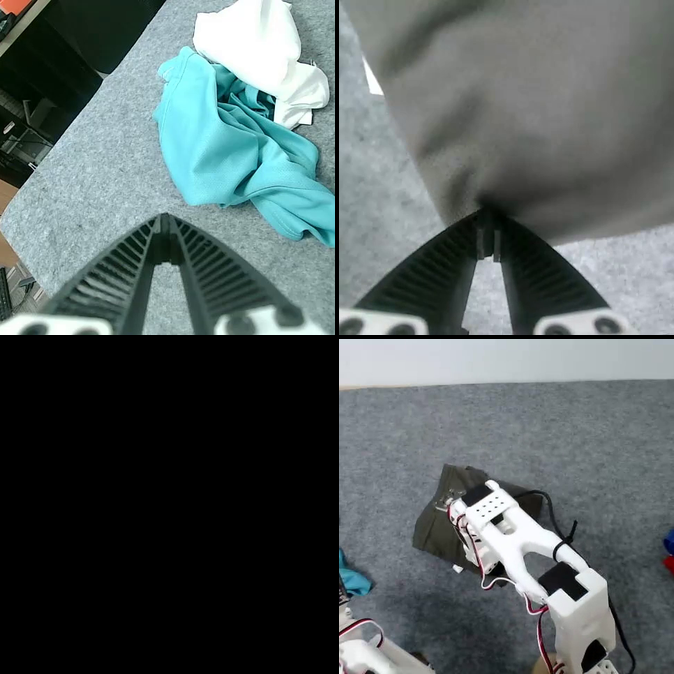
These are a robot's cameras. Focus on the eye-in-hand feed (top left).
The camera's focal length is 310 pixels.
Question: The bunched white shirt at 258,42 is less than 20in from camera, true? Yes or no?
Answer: yes

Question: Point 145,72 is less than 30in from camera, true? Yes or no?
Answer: yes

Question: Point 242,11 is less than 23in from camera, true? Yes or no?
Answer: yes

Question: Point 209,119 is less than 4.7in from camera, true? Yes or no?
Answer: no

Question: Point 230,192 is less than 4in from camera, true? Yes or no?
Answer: no

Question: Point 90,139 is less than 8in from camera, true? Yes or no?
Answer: no

